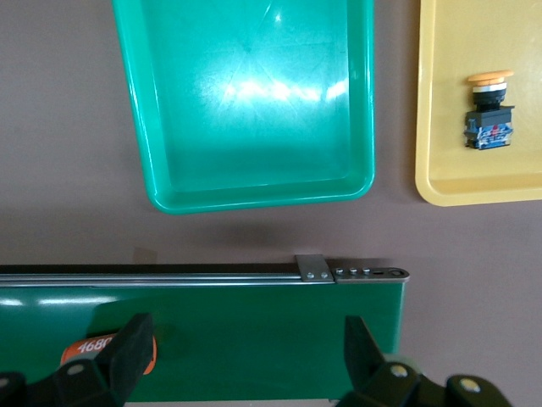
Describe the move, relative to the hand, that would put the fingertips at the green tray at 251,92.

Left by 0.011 m, up by 0.158 m, forward by 0.213 m.

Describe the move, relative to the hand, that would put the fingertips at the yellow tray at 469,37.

Right by 0.221 m, up by 0.215 m, forward by 0.204 m.

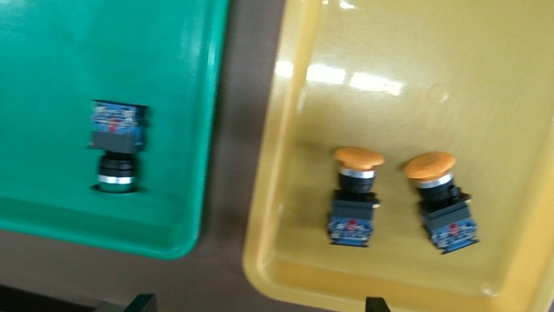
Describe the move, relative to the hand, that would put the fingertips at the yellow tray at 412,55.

Right by 0.112 m, up by 0.142 m, forward by 0.135 m.

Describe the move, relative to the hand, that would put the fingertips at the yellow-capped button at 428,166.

Right by 0.125 m, up by 0.054 m, forward by 0.125 m.

